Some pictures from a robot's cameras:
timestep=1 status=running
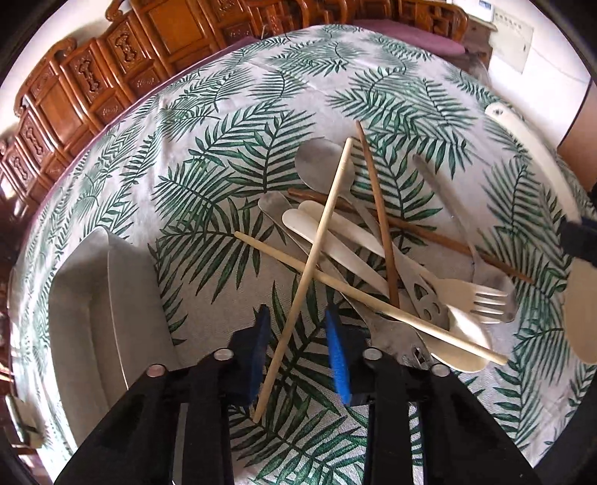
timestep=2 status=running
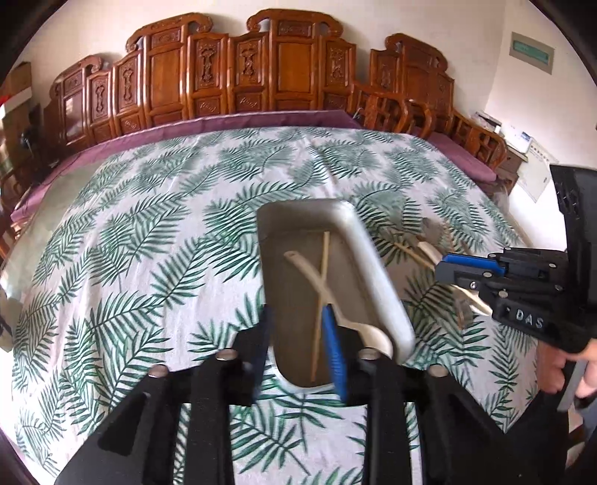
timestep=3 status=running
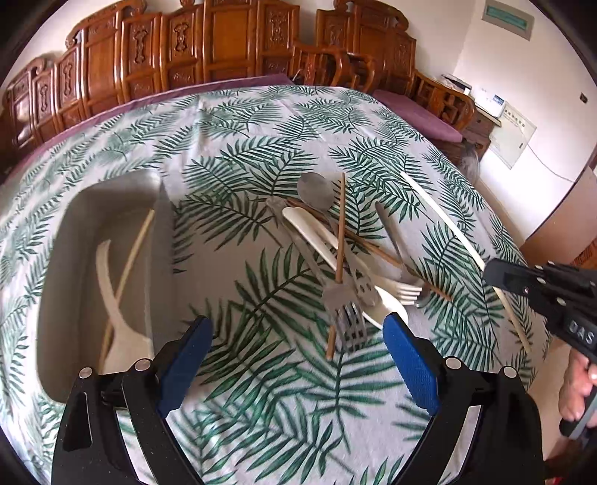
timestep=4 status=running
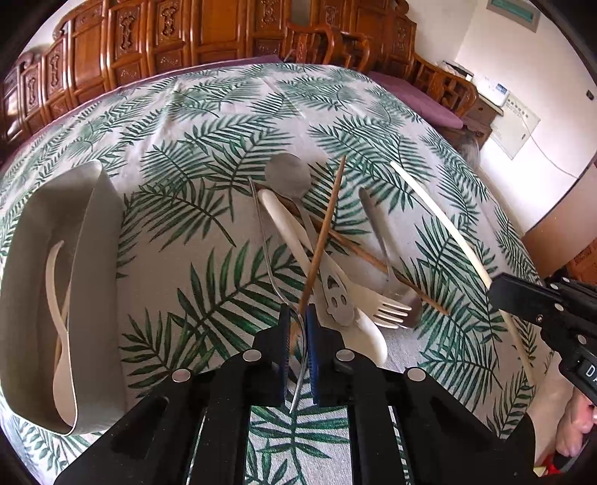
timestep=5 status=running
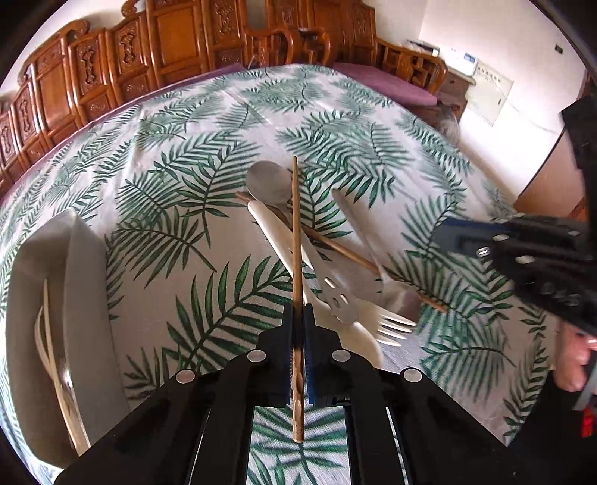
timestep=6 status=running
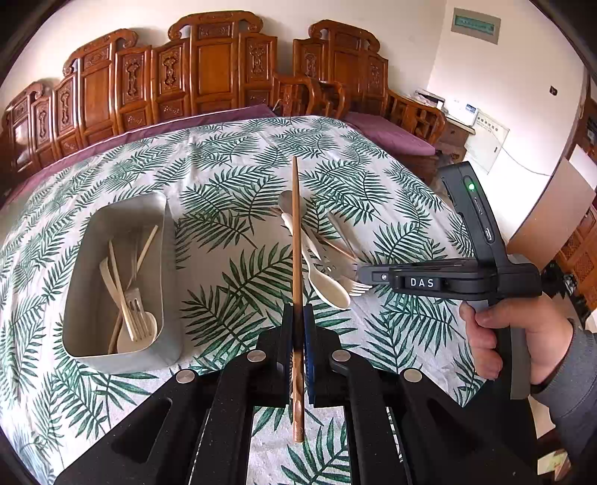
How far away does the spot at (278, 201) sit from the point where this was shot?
~329 millimetres
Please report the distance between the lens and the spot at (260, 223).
~311 millimetres
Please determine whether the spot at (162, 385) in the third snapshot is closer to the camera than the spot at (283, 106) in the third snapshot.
yes
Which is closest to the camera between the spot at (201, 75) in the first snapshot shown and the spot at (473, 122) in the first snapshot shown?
the spot at (473, 122) in the first snapshot shown
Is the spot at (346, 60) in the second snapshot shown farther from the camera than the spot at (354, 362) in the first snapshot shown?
yes
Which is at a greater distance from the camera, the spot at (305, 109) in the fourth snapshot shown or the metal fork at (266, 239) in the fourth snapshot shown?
the spot at (305, 109) in the fourth snapshot shown
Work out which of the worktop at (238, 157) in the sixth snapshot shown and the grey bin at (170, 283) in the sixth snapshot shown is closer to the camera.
the grey bin
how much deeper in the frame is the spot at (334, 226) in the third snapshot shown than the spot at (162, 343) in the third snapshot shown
~110 millimetres
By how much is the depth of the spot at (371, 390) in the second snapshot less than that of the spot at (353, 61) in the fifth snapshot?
922 millimetres
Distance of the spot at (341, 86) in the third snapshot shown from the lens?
~612 millimetres
